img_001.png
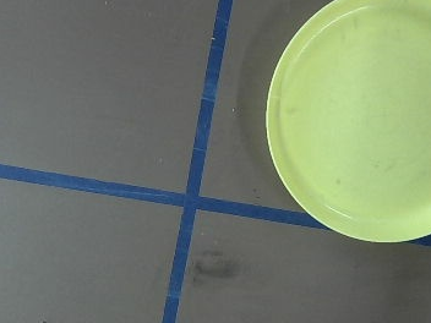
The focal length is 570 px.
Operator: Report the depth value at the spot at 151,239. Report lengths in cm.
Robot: The spot at 151,239 sits about 42.1 centimeters away.
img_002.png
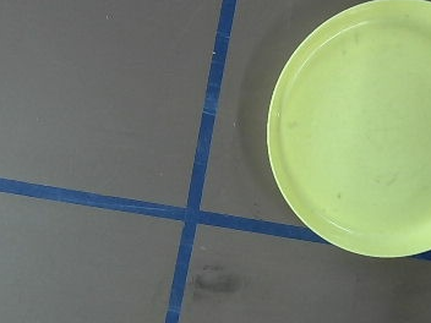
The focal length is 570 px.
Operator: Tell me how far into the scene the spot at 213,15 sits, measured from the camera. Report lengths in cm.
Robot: Looks like 40.4 centimeters.
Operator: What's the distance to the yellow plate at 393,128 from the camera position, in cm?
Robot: Approximately 42.3 centimeters.
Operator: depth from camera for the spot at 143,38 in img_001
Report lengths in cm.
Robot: Looks like 40.2 centimeters.
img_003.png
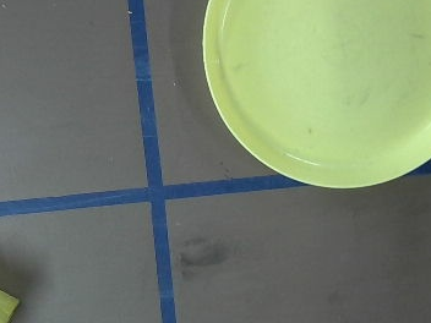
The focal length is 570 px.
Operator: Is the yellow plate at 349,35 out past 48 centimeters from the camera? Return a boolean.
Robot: False
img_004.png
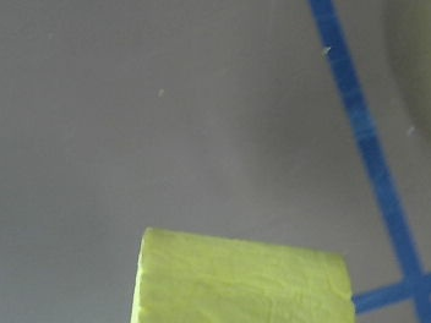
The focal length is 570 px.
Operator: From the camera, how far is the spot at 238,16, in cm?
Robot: Roughly 26.2 centimeters from the viewpoint.
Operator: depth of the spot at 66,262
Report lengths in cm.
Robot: 29.3 centimeters or so.
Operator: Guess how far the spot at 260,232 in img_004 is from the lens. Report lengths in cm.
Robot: The depth is 27.9 centimeters.
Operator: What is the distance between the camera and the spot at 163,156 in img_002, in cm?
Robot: Around 41.2 centimeters.
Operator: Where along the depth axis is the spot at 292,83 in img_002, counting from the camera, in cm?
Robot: That's 41.0 centimeters.
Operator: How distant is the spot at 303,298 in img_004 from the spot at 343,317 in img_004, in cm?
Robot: 1.1 centimeters
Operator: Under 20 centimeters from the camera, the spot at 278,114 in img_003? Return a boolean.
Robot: False
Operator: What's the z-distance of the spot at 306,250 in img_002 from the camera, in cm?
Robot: It's roughly 43.1 centimeters from the lens.
